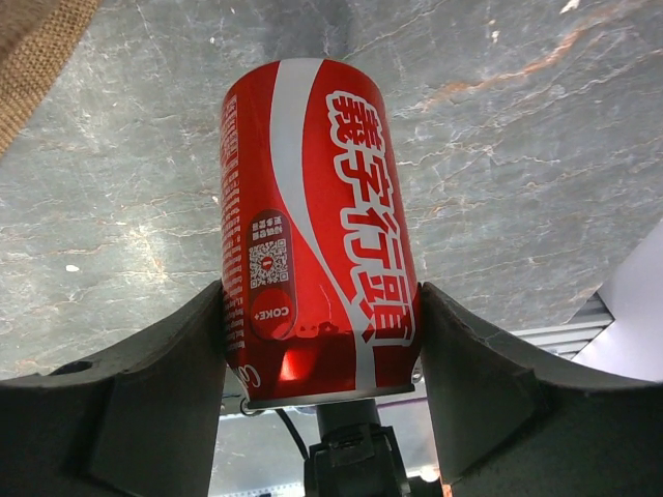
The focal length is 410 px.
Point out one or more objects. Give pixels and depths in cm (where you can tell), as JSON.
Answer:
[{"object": "red Coke can", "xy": [311, 216], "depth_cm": 11.9}, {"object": "bag", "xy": [36, 47]}]

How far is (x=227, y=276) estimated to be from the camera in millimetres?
130

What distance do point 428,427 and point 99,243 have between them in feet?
1.840

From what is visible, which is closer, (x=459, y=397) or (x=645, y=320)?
(x=459, y=397)

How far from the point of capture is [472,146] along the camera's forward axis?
249 millimetres

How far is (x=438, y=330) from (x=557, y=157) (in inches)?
8.39

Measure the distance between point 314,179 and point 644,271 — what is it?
1.515 feet

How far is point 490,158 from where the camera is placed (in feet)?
0.849

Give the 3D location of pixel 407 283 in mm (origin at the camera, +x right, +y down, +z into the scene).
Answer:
(23, 10, 125)

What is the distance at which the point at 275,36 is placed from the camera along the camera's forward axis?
0.183 metres

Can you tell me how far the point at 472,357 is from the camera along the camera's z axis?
0.292 feet

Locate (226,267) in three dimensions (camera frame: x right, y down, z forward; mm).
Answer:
(-34, 6, 132)

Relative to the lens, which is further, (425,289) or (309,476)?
(309,476)

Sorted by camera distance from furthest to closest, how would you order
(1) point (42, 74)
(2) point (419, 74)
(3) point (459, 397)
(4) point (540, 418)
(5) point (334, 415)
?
(5) point (334, 415) → (2) point (419, 74) → (1) point (42, 74) → (3) point (459, 397) → (4) point (540, 418)

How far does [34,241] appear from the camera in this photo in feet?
0.797

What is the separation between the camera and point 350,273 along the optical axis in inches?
4.50

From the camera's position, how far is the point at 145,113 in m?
0.198

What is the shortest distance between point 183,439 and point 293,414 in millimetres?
442
